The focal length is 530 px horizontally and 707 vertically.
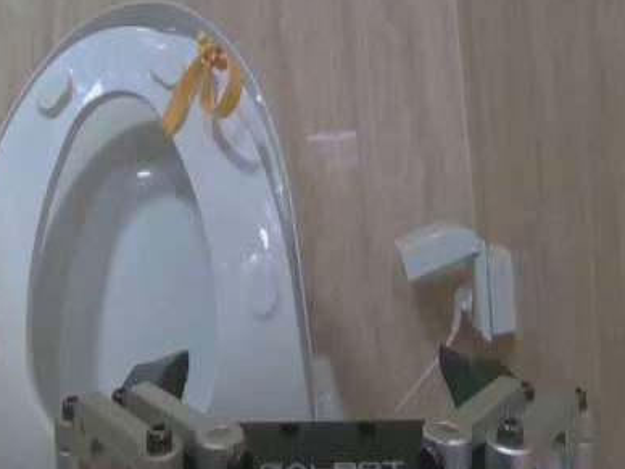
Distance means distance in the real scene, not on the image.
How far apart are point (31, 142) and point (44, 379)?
19.7cm

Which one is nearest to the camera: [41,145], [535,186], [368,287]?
[41,145]

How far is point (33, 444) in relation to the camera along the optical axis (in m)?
0.52

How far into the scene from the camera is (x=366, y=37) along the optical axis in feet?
2.92

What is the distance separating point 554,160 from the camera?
0.64 meters

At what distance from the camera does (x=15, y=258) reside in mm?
546

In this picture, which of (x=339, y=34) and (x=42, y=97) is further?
(x=339, y=34)

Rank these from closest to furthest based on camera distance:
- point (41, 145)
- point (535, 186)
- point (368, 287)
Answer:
point (41, 145), point (535, 186), point (368, 287)

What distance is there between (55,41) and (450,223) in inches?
28.51

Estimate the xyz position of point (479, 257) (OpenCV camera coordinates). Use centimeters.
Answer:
(24.4, 2.4, 77.0)

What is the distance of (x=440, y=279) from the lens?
867 mm

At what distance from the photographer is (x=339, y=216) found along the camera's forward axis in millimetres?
885

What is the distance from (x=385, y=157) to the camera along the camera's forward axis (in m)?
0.88

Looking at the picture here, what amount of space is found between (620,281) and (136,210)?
542 mm

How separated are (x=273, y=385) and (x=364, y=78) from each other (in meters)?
0.52

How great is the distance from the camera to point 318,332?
88.2 centimetres

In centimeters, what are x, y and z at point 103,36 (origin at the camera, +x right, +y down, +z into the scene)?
(-24.0, -17.1, 57.9)

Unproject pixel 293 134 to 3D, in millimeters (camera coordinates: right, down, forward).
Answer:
(-33, -130, 890)

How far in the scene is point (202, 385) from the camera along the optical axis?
0.61 metres

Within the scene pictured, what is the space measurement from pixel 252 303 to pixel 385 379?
0.43 m

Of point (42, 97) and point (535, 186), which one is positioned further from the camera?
point (535, 186)

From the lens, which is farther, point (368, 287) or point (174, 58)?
point (368, 287)

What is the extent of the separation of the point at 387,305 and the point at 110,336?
44.9 centimetres
